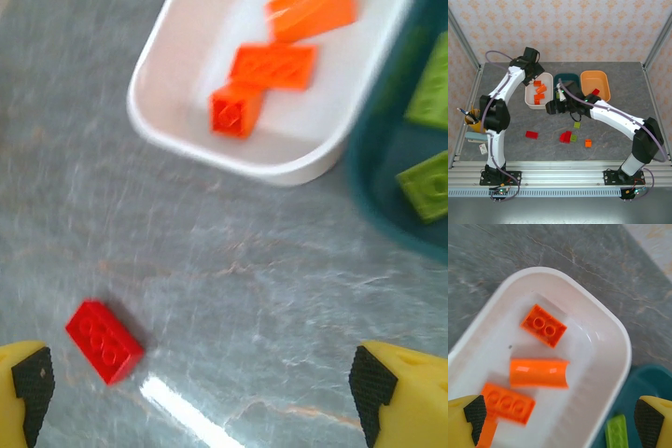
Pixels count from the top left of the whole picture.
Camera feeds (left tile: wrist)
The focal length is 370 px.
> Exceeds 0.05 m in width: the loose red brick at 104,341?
No.
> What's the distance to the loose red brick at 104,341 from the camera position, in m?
0.285 m.
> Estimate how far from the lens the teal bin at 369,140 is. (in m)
0.215 m.
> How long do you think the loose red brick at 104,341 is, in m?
0.067 m.
